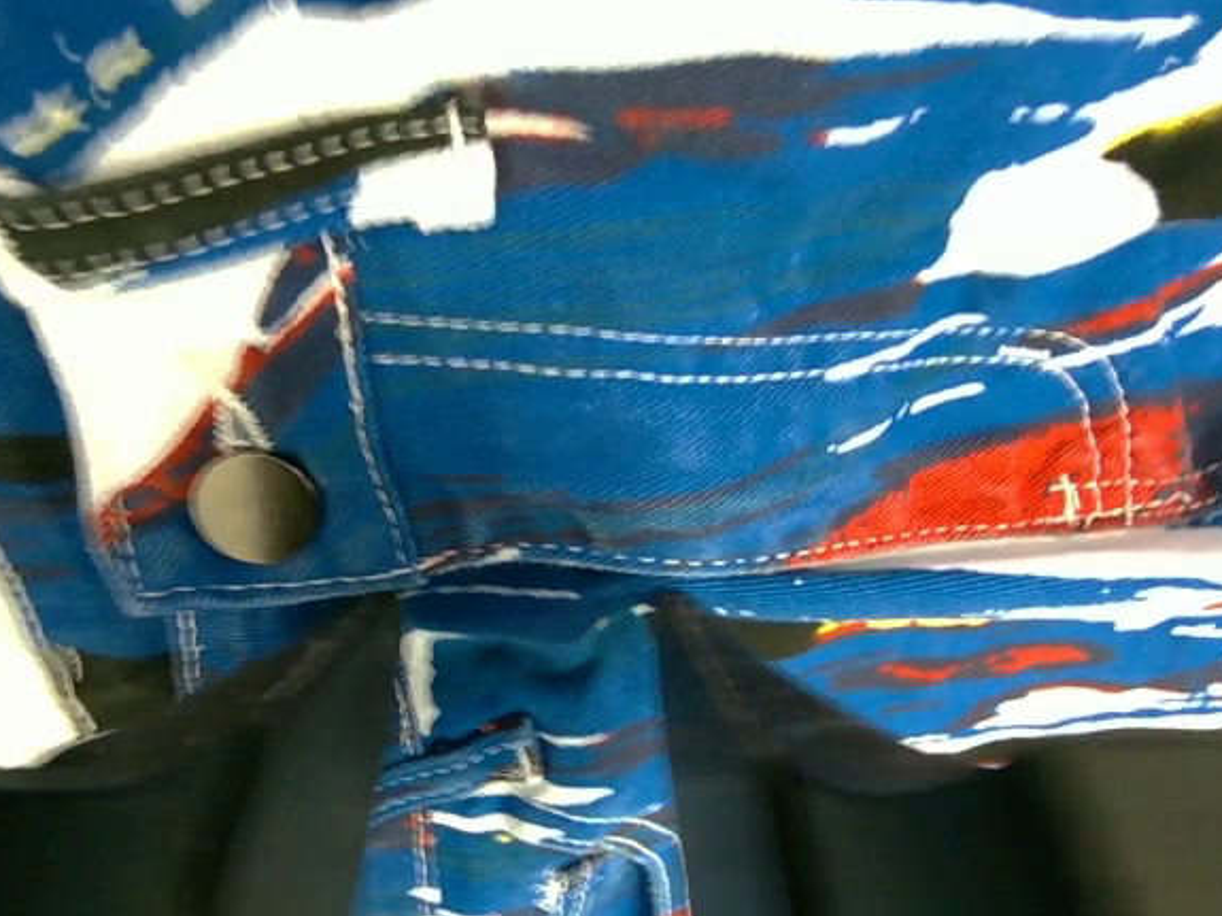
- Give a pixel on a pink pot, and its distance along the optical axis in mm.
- no pink pot visible
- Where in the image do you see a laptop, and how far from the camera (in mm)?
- not visible
